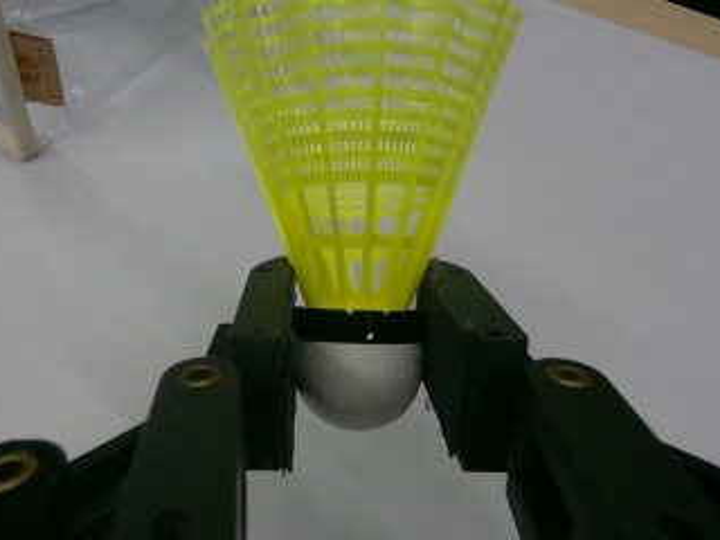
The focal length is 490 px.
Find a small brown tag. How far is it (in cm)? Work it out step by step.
Position in the image: (34, 50)
Opposite edges: (30, 34), (47, 104)
Span in pixels = sqrt((47 - 30)**2 + (104 - 34)**2) = 72 px
Actual span ~ 3.0 cm
Distance from the camera = focal length * actual span / span in pixels = 490 * 3.0 / 72 = 20.4 cm
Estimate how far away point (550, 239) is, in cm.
21.4
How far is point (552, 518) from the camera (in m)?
0.063
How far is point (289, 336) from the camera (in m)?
0.077
